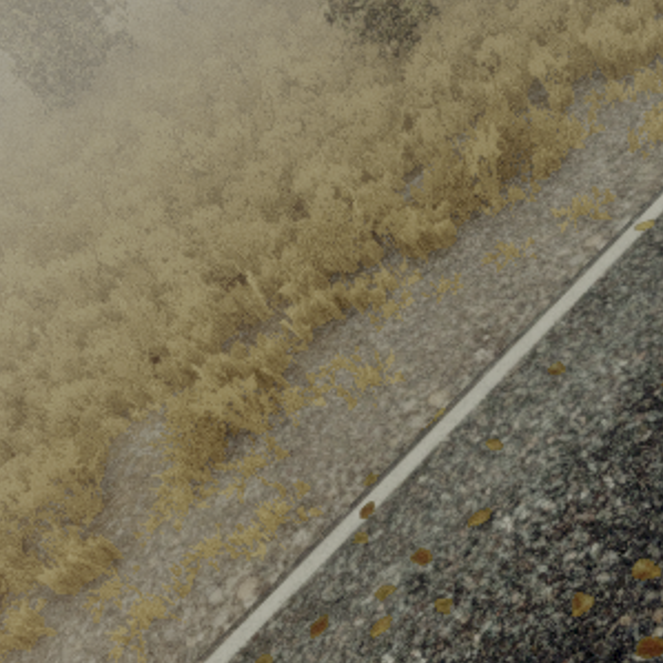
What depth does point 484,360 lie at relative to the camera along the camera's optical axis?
5.54 m

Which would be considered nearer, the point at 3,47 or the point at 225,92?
the point at 225,92

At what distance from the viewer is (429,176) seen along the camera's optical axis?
302 inches

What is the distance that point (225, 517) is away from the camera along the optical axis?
579 cm

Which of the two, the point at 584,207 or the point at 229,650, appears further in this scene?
the point at 584,207

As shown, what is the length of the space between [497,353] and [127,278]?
20.8 ft

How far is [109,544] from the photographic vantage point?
5.92m

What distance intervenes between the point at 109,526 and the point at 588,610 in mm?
4484

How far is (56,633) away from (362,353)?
330cm

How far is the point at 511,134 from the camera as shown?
7.23 meters

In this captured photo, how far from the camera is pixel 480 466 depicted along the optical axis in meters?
4.54

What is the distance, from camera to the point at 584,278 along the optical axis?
17.9 ft

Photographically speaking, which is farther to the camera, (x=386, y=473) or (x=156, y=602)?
(x=156, y=602)

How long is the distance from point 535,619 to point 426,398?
7.71 ft

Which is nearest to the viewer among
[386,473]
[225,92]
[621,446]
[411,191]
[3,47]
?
[621,446]

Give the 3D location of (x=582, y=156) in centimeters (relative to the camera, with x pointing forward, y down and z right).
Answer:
(711, -175, 256)

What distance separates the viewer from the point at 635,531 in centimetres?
354

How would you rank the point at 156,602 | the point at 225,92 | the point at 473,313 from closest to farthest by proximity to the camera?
the point at 156,602 < the point at 473,313 < the point at 225,92

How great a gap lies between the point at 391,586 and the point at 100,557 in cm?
290

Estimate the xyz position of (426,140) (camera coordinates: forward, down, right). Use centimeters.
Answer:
(839, -212, 115)

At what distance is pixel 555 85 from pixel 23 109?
17.0 meters

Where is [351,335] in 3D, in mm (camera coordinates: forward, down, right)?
(6797, 71, 230)

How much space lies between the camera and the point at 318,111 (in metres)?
11.4
